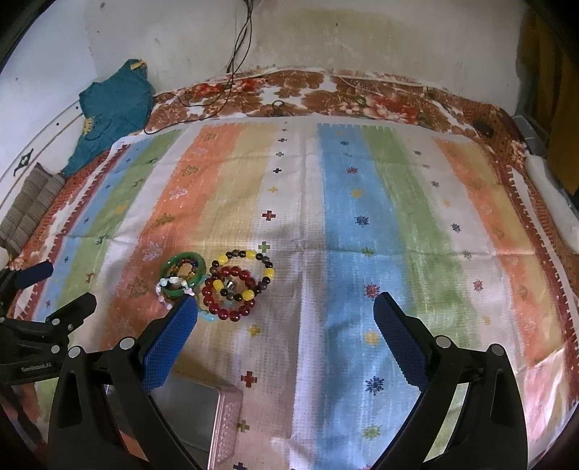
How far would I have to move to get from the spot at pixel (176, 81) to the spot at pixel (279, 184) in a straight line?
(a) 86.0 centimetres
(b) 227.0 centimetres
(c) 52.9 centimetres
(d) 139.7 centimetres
a

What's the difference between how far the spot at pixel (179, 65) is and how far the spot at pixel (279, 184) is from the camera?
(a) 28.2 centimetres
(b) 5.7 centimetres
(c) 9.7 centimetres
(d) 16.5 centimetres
a

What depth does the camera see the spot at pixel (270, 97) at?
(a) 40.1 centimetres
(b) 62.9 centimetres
b

